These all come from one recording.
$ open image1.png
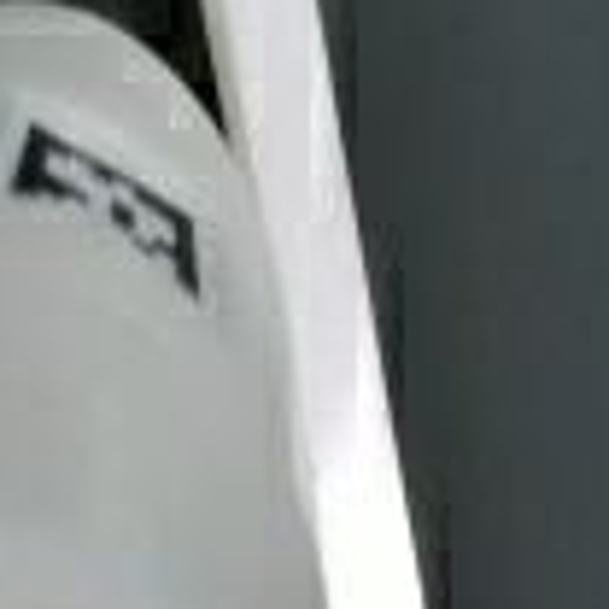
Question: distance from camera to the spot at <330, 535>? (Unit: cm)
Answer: 20.8 cm

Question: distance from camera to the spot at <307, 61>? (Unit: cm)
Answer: 20.4 cm

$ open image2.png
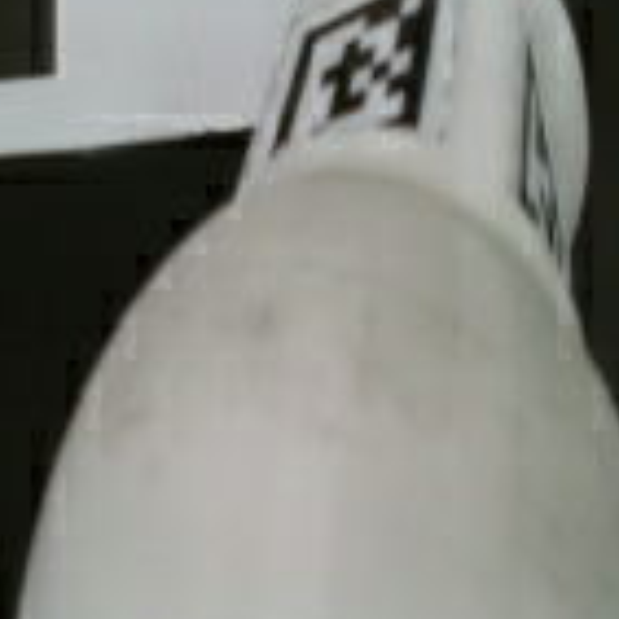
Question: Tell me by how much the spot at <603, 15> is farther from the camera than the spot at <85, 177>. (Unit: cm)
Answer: 2.7 cm

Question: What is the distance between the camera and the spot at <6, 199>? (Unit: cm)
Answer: 12.3 cm

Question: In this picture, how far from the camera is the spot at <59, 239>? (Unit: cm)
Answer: 12.1 cm

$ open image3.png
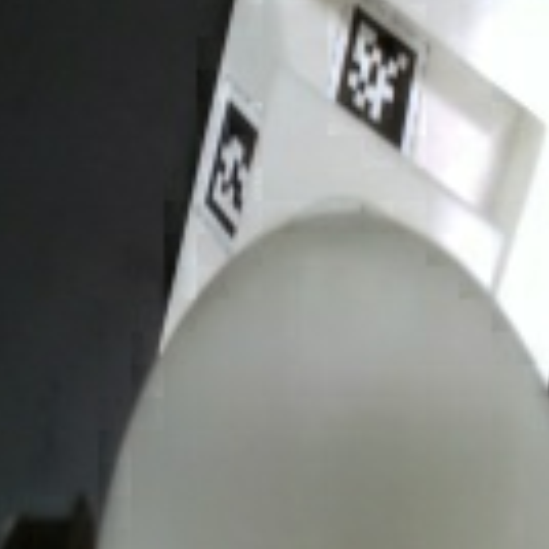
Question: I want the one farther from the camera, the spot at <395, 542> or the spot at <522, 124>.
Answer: the spot at <522, 124>

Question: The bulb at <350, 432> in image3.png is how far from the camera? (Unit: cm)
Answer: 6.8 cm

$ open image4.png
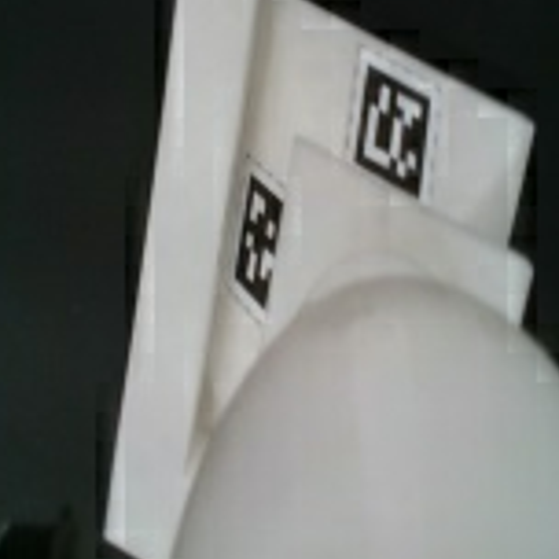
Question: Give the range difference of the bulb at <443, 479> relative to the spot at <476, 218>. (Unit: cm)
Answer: -11.5 cm

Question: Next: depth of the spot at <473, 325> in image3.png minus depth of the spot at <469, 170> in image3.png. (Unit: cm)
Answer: -12.1 cm

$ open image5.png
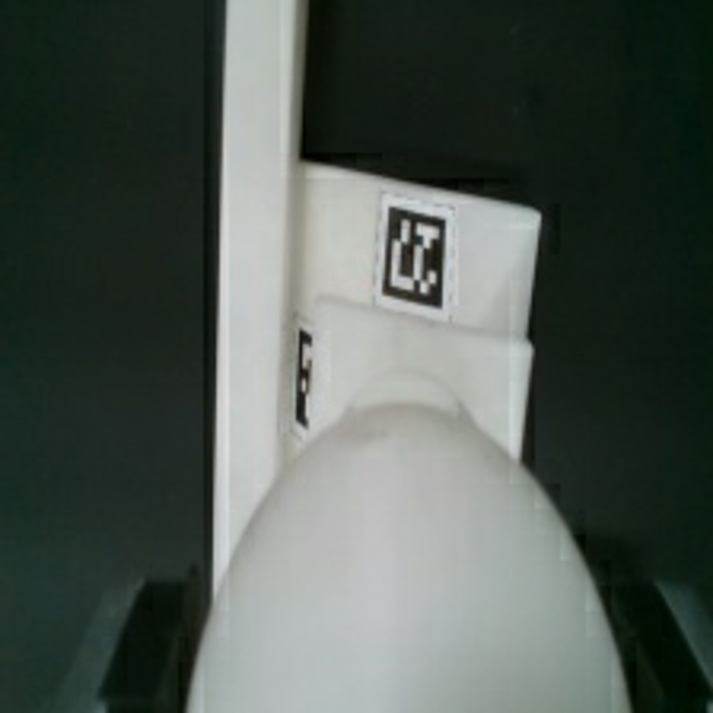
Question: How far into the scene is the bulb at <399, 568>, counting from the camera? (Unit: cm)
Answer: 5.9 cm

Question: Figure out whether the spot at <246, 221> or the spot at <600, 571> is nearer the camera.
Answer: the spot at <246, 221>

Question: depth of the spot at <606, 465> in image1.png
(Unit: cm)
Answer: 25.3 cm

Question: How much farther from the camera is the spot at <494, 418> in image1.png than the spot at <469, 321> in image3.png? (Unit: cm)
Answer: 17.7 cm

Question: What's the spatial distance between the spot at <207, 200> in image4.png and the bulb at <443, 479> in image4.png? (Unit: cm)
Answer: 11.5 cm

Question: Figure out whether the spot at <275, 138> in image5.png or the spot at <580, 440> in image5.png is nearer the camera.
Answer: the spot at <275, 138> in image5.png

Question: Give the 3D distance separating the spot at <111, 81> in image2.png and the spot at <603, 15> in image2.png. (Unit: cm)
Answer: 10.5 cm

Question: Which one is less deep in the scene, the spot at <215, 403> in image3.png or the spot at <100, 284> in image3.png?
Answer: the spot at <215, 403> in image3.png

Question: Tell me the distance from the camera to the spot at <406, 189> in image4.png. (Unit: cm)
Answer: 16.7 cm

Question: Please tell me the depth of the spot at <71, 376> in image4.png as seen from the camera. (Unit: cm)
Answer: 20.7 cm

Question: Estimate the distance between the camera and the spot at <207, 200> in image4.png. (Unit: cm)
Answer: 16.4 cm

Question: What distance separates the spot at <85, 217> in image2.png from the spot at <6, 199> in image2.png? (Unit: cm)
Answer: 1.4 cm

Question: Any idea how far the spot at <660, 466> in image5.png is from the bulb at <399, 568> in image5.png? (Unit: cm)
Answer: 18.1 cm

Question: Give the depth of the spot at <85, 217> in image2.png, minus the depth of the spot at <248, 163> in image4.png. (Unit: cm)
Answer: -5.6 cm

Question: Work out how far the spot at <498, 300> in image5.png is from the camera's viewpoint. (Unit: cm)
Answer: 17.5 cm

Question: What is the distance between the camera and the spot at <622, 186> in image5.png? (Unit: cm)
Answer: 18.4 cm

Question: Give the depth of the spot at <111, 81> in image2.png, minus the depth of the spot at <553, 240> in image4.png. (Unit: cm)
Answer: -5.5 cm

